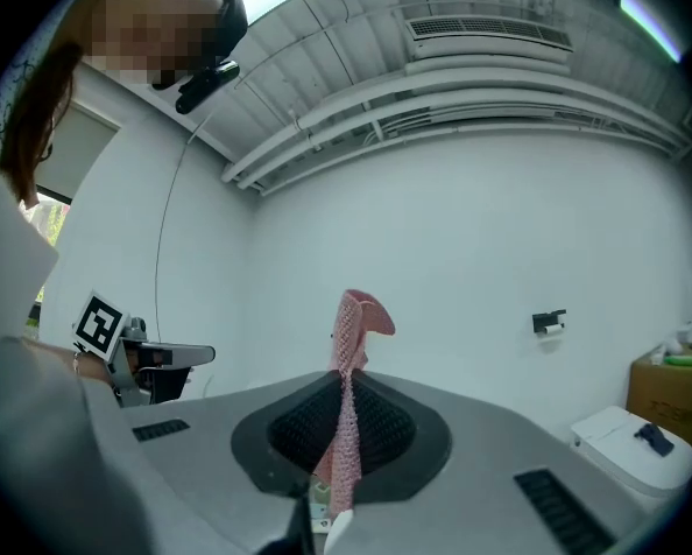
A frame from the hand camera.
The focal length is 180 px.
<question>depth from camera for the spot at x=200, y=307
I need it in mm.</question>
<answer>1146 millimetres</answer>
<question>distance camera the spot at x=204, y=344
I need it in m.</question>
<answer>1.100 metres</answer>
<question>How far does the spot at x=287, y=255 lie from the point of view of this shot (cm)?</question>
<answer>142.0 centimetres</answer>
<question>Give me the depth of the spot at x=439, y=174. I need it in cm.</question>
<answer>104.8 centimetres</answer>
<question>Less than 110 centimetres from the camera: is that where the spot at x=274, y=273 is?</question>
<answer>no</answer>
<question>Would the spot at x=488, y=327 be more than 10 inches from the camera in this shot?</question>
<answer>yes</answer>
